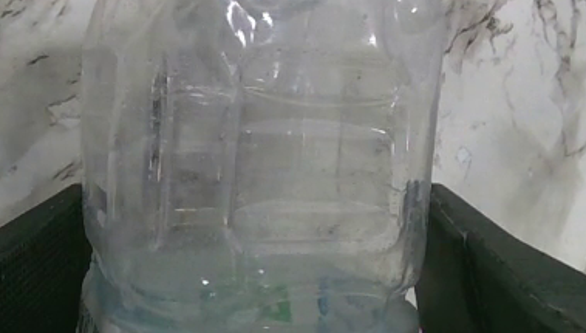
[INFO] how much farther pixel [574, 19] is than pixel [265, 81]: 15.9cm.
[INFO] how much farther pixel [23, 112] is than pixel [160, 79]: 5.0cm.
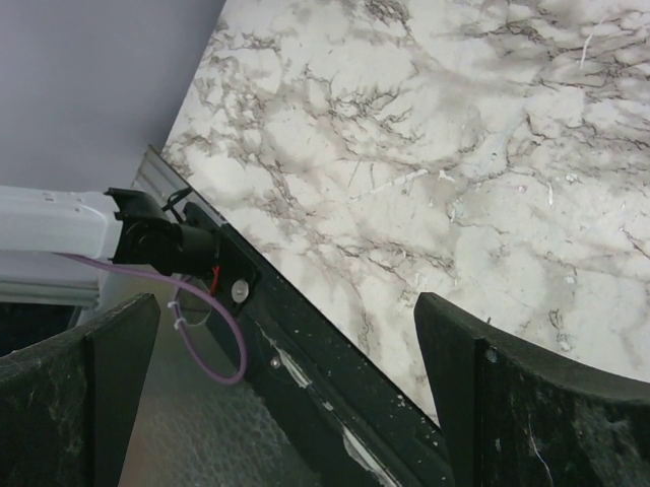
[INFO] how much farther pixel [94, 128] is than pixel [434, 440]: 32.5cm.
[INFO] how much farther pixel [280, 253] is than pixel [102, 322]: 39.4cm.
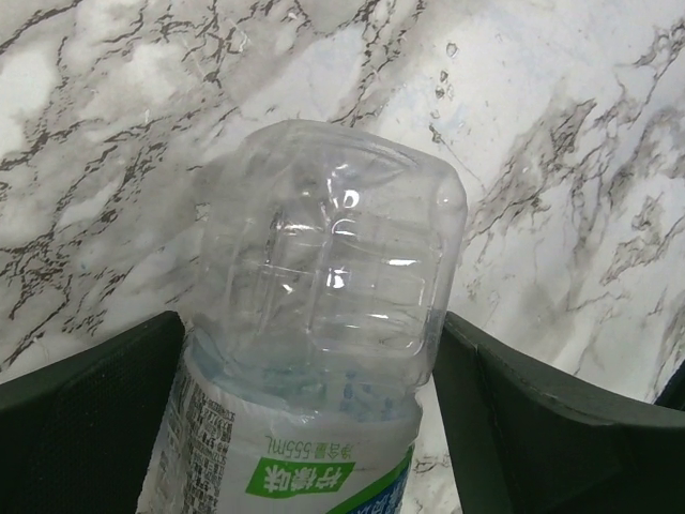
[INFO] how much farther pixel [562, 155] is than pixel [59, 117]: 11.2cm.
